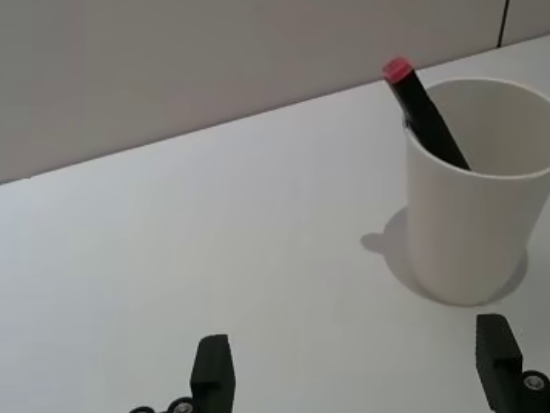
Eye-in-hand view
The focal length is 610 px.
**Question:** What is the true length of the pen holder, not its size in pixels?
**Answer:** 12.9cm, roughly.

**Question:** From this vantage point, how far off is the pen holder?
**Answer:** 30.3cm.

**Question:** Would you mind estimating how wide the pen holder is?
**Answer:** About 7.4cm.

